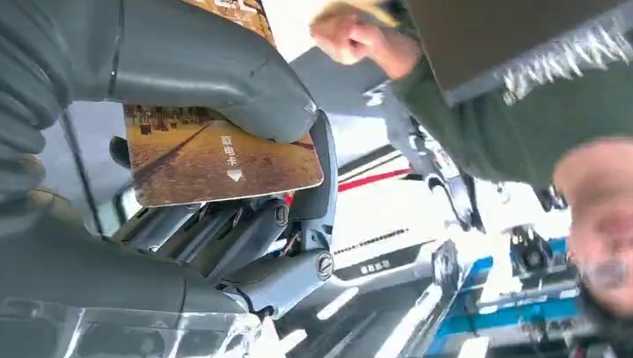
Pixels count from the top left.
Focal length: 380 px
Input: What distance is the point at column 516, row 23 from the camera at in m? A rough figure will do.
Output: 0.2 meters.
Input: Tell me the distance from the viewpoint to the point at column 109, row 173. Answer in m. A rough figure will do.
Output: 3.1 meters.
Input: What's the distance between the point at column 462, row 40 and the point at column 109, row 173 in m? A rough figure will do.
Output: 3.4 meters.
